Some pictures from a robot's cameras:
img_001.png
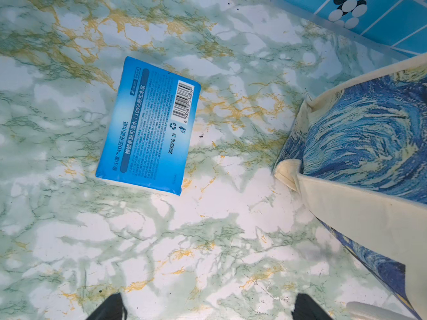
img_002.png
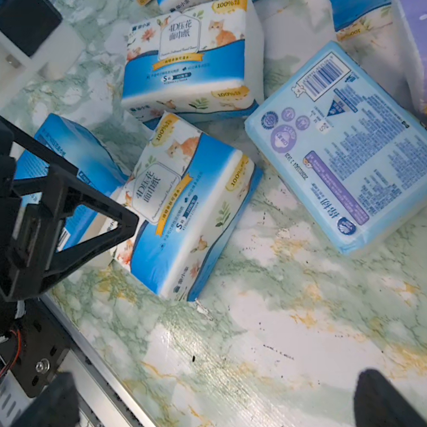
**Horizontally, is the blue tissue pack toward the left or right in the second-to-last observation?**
left

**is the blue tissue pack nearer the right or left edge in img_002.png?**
right

